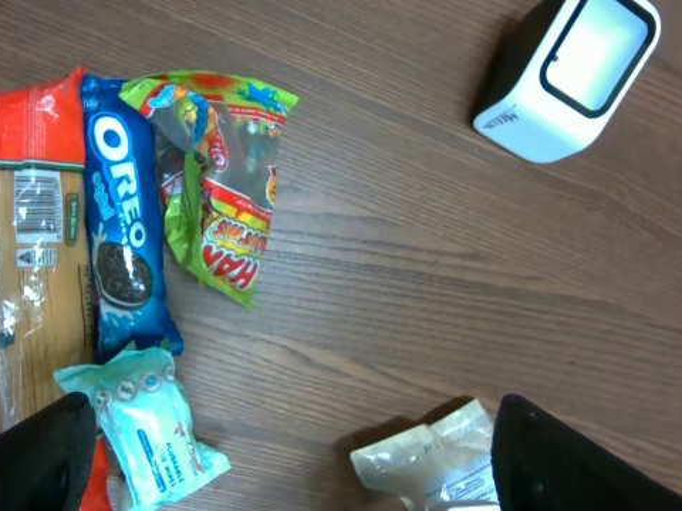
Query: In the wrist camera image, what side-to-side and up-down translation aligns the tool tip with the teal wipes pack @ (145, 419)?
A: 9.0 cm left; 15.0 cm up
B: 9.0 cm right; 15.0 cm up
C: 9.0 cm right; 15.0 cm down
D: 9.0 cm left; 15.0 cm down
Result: D: 9.0 cm left; 15.0 cm down
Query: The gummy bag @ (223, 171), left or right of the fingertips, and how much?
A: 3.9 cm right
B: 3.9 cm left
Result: B: 3.9 cm left
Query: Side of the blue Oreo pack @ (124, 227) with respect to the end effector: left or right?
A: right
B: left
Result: B: left
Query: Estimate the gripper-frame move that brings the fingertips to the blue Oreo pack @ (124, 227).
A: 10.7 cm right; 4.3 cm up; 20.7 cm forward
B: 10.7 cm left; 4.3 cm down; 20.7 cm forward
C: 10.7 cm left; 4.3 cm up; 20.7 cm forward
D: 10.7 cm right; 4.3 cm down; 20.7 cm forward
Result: B: 10.7 cm left; 4.3 cm down; 20.7 cm forward
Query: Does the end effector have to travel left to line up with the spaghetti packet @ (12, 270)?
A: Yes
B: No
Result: A: Yes
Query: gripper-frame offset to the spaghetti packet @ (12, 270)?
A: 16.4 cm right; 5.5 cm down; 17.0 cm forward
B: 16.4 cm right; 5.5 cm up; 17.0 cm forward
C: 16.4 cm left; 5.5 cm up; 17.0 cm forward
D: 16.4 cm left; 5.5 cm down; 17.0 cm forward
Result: D: 16.4 cm left; 5.5 cm down; 17.0 cm forward
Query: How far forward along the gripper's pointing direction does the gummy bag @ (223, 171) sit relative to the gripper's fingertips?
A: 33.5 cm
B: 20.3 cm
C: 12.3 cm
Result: B: 20.3 cm
